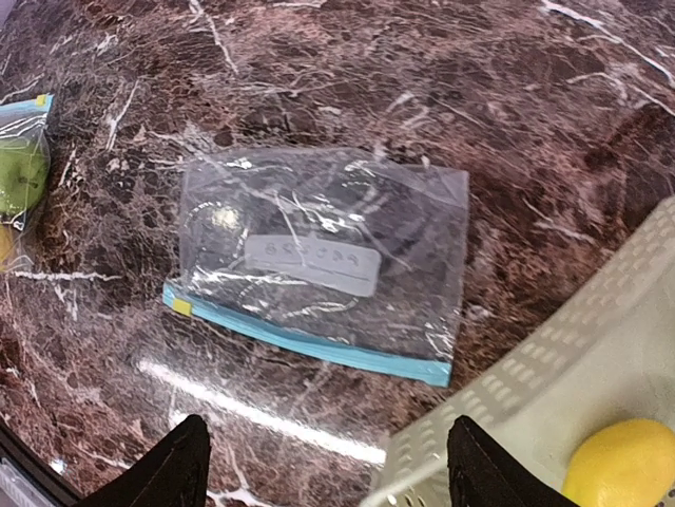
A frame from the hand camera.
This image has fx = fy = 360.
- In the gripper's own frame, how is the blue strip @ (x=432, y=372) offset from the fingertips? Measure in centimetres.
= right: 6.4, down: 6.7, forward: 9.4
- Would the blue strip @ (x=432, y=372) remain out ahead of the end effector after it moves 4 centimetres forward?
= Yep.
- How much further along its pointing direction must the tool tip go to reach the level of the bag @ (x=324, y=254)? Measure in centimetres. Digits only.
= 13.6
